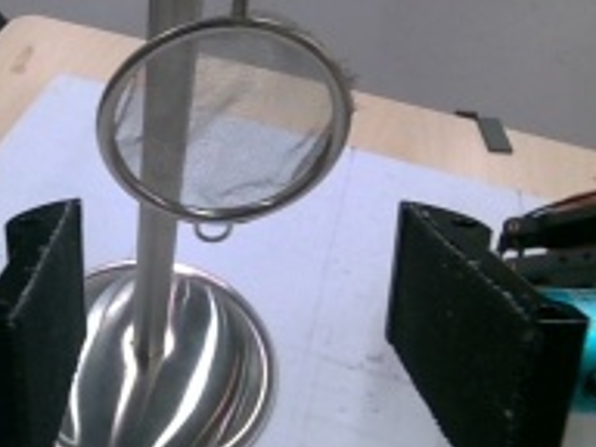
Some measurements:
[request] Which object, point [284, 212] or point [529, 352], has more distance to the camera?
[reply] Point [284, 212]
[request] Which is nearest the camera out of point [190, 17] and point [178, 442]?
[reply] Point [190, 17]
[request] how far behind point [200, 383], depth-wise, is point [436, 156]?
[reply] 20.2 cm
